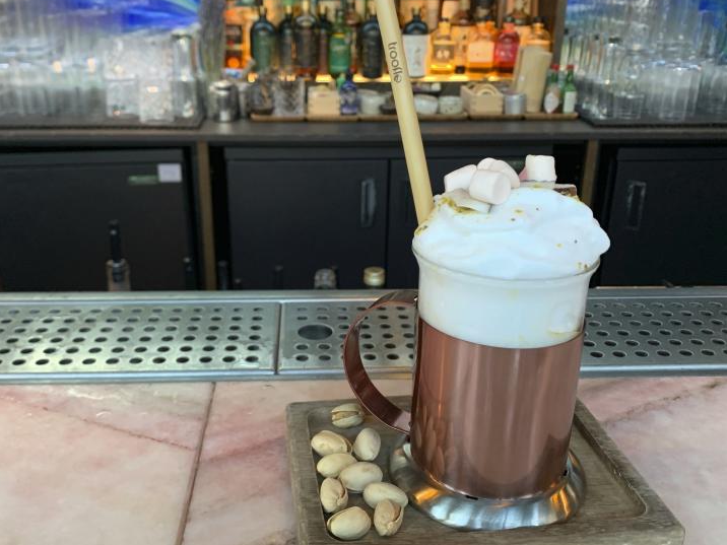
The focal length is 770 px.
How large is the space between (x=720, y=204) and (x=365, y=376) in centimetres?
258

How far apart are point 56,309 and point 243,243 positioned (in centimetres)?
176

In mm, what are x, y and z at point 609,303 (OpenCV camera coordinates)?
(352, 45, 1117)

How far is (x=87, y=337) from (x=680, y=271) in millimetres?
2537

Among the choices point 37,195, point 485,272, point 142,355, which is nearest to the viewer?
point 485,272

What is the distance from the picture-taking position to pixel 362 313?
63 cm

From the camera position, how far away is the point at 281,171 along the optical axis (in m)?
2.71

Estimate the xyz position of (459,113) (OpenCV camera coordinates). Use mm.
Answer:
(363, -604, 2937)

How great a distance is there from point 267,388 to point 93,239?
2.07 m

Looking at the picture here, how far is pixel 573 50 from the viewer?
10.8 feet

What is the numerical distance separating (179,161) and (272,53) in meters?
0.76

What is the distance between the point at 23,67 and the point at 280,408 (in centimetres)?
253

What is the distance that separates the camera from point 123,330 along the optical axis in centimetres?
100

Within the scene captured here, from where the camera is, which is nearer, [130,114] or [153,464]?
[153,464]

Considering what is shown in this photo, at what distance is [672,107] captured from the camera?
9.81 feet

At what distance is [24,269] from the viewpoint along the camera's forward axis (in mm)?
2740

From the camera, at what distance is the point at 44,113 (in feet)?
9.33

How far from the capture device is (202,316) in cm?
105

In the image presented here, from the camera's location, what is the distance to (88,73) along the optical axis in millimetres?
3055

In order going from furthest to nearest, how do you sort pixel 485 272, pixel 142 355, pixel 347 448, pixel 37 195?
pixel 37 195 > pixel 142 355 > pixel 347 448 > pixel 485 272

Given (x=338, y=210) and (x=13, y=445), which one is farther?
(x=338, y=210)

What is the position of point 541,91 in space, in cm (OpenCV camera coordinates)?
(69, -70, 301)

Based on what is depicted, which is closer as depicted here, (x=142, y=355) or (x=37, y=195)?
(x=142, y=355)
